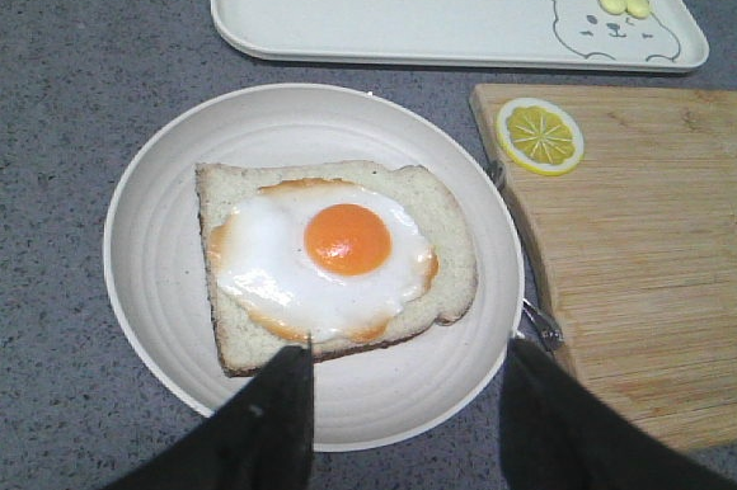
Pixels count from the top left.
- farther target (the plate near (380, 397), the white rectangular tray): The white rectangular tray
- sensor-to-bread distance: 270 mm
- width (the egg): 89 mm
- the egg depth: 293 mm
